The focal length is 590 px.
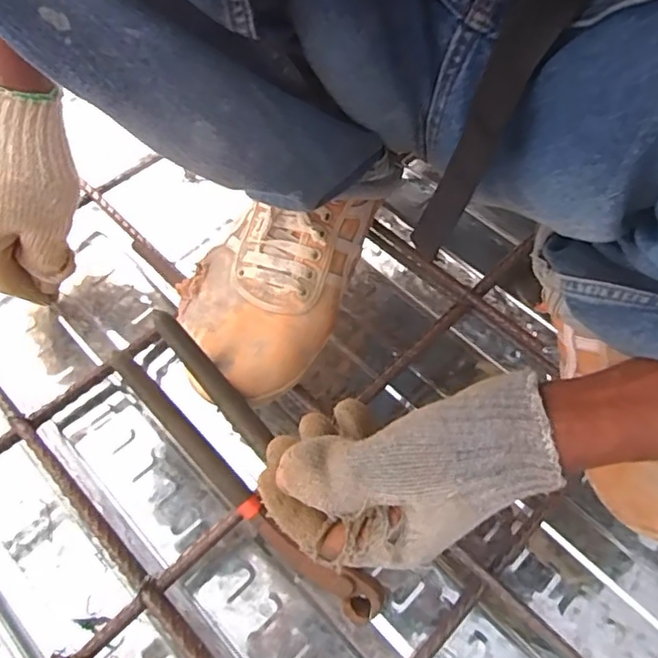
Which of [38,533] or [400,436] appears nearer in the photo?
[400,436]

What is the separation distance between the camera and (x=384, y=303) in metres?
0.541

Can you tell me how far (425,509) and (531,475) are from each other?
0.052m

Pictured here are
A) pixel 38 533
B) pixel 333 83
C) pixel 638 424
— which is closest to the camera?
pixel 638 424

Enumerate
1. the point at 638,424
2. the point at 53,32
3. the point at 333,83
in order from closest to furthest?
the point at 53,32
the point at 638,424
the point at 333,83

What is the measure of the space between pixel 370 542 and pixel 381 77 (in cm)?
24.0

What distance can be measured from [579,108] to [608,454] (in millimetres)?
153

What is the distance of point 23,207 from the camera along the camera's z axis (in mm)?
380

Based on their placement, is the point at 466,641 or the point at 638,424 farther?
the point at 466,641

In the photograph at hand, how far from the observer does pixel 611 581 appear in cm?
41.4

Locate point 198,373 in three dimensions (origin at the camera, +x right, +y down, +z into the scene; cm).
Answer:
(-7.8, 2.6, 35.0)

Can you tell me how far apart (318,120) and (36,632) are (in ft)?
1.244

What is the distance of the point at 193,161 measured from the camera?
0.281 metres

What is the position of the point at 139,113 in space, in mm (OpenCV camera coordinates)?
(-82, -93, 254)

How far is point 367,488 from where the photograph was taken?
0.284m

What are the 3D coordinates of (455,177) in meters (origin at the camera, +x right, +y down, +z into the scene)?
(0.067, -0.080, 0.313)

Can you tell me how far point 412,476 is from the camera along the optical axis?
10.88 inches

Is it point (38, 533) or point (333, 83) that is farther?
point (38, 533)

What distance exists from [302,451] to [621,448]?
0.490 ft

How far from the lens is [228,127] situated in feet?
0.903

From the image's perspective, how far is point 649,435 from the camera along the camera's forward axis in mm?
266

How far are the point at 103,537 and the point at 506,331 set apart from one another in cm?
30.6

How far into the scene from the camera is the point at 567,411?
0.905 feet
